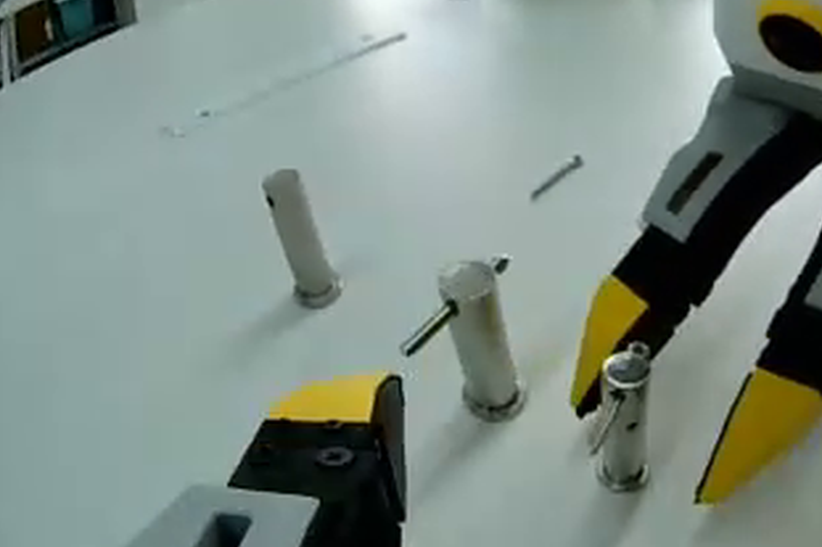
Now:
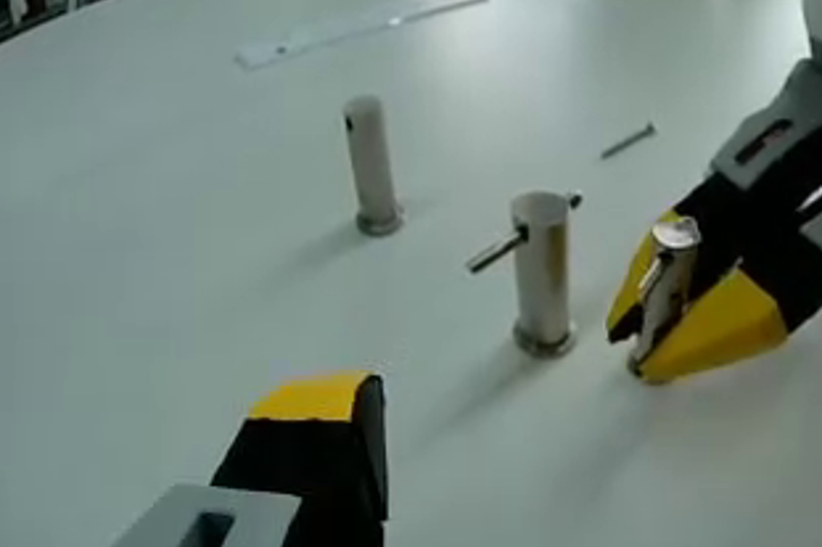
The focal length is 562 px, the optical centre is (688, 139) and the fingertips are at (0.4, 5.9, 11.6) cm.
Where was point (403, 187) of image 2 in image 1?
[335, 253]
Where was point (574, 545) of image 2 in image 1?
out of view
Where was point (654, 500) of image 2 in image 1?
out of view
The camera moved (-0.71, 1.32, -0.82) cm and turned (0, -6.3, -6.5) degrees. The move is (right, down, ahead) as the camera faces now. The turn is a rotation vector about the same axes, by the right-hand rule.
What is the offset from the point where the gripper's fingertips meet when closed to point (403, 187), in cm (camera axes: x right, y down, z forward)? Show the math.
Match in image 1: (335, 253)
Lens distortion: too large to triangulate
Estimated depth ~ 27.5 cm
Right of the camera ~ -15.4 cm
Down from the camera ~ 2.6 cm
Offset = (right, down, depth) - fingertips = (-15.4, 2.6, 27.5) - (0.4, 5.9, 11.6) = (-15.8, -3.3, 15.9) cm
Between the fingers? no
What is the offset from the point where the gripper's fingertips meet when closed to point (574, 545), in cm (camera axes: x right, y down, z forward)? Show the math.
Match in image 1: out of view, so can't triangulate
Estimated depth ~ 13.4 cm
Right of the camera ~ -3.4 cm
Down from the camera ~ 12.2 cm
Offset = (right, down, depth) - fingertips = (-3.4, 12.2, 13.4) - (0.4, 5.9, 11.6) = (-3.8, 6.3, 1.8) cm
Between the fingers? no
